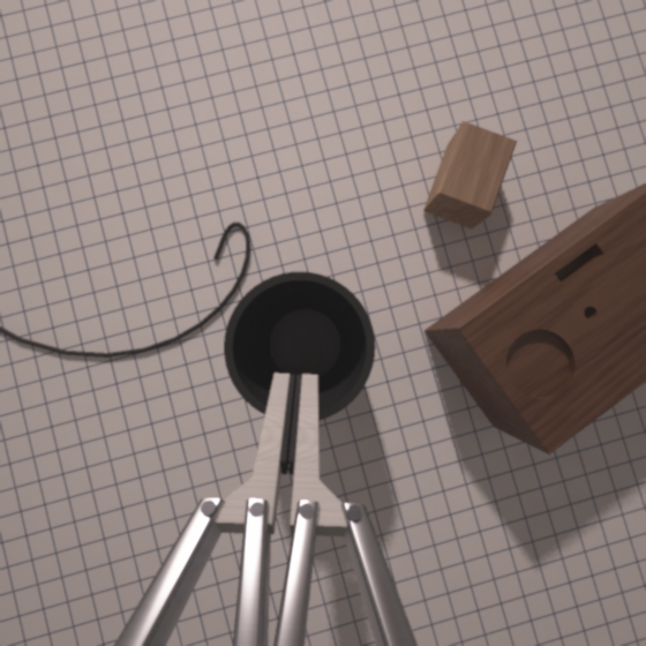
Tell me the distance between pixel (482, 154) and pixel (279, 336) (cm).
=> 18
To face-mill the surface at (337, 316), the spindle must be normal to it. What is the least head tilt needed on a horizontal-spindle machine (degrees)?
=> 14
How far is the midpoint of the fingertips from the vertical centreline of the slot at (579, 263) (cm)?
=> 17
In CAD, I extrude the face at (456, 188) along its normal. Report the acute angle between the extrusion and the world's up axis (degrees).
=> 0
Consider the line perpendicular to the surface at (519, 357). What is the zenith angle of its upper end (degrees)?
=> 0
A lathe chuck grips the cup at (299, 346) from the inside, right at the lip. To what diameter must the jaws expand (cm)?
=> 7
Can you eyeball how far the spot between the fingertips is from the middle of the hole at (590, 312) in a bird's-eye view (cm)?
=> 16
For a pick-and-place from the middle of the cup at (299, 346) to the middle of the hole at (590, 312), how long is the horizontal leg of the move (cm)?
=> 16
